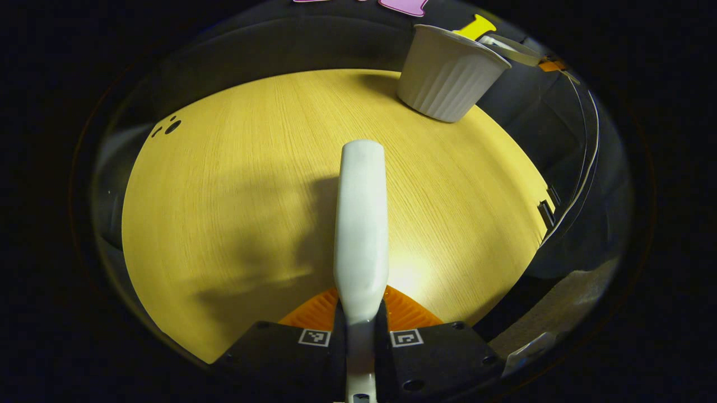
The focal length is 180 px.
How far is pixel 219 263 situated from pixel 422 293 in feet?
0.75

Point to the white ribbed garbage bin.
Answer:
(448, 73)

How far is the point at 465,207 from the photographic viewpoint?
8.84 inches

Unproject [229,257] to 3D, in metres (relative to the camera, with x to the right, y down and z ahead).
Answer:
(-0.137, 0.064, 0.149)

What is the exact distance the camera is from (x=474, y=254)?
199 mm

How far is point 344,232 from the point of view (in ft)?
0.35

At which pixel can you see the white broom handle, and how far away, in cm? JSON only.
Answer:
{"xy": [361, 224], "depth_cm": 10.6}

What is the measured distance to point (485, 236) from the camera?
0.21 m

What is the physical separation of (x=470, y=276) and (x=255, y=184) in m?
0.30

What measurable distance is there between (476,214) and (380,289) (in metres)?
0.21

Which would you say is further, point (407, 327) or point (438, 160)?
point (438, 160)

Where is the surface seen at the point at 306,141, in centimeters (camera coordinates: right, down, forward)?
(-6.8, -9.7, 22.0)

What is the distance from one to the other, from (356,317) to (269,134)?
0.860ft

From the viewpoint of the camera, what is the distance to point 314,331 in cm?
7.0

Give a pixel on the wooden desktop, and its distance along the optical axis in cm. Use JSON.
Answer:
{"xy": [223, 195], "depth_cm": 17.3}

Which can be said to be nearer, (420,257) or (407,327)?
(407,327)

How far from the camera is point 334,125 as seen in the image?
0.790 ft

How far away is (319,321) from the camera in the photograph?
0.09 meters

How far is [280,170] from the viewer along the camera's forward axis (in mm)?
197

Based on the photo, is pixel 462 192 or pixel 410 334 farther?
pixel 462 192
